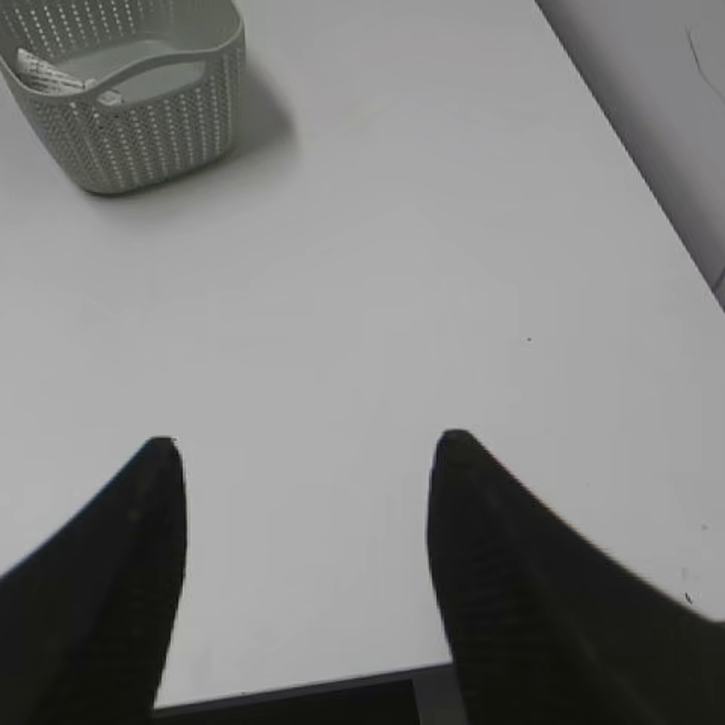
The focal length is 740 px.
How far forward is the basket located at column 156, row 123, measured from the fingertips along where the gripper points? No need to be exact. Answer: Approx. 37 centimetres.
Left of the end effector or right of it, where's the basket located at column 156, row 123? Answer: Pretty sure it's left.
